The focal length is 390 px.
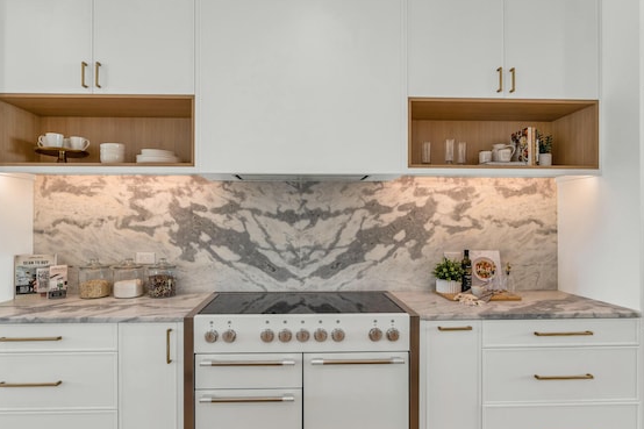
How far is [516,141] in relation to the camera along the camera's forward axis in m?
2.32

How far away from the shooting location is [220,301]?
6.89 ft

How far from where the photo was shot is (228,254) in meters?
2.36

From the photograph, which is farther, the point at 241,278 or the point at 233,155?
the point at 241,278

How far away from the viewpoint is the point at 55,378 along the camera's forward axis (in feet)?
5.59

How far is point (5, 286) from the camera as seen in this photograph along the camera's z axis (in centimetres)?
202

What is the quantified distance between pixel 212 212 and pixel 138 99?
2.44 ft

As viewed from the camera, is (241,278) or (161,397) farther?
(241,278)

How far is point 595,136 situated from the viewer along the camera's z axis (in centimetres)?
213

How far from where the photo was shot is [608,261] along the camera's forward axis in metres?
2.08

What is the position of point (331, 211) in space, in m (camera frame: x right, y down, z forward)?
(0.06, -0.02, 2.42)

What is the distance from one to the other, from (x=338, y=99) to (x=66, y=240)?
5.93 ft

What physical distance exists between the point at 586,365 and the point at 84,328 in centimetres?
235

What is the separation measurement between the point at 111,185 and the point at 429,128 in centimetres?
197

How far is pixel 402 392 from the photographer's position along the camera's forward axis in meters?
1.82

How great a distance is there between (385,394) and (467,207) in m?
1.26

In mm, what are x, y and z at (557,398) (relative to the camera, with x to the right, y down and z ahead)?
(1112, 870, 1889)

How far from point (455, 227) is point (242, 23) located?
168 cm

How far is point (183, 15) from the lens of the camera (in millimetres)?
1951

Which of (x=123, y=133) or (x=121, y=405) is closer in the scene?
(x=121, y=405)

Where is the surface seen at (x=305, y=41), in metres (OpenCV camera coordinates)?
(-0.09, -0.87, 1.98)
